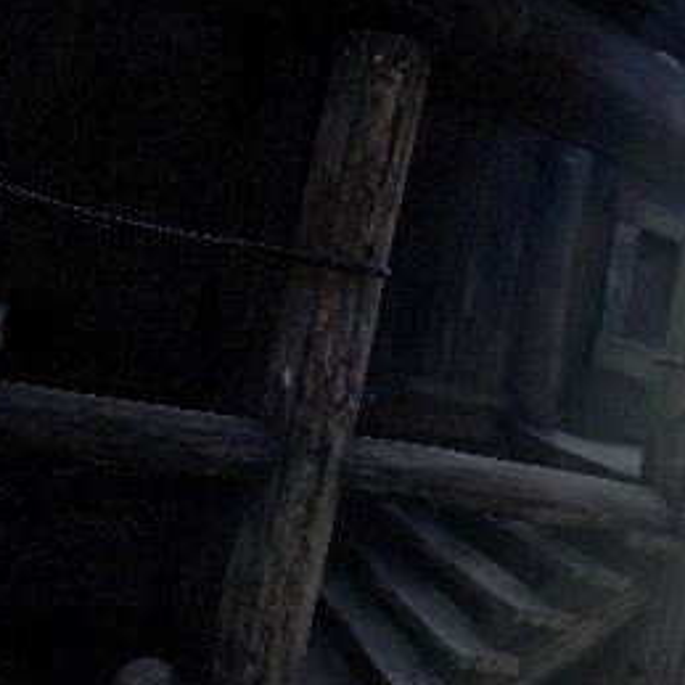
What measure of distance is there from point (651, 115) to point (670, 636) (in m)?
2.83

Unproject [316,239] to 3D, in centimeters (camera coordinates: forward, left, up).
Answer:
(391, 9, 43)

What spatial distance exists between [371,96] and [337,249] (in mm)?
685

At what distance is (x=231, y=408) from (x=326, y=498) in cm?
212

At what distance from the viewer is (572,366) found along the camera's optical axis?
23.0 ft

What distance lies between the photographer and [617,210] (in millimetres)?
7024

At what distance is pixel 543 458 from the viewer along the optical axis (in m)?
6.46

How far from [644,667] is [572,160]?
3983mm

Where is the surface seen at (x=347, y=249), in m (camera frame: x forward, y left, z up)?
(3.88, -0.05, 0.39)

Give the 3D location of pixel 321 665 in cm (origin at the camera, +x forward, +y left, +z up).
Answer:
(475, 11, -189)

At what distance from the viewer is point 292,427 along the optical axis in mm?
3851

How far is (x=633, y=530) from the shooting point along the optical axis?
14.6 ft

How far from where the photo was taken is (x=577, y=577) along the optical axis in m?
4.26

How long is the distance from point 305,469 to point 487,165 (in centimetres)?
362

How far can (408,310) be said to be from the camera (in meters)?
6.44

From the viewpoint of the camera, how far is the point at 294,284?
3.94 m

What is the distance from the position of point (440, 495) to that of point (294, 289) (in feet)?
4.02

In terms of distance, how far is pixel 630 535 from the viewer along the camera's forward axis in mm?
4346
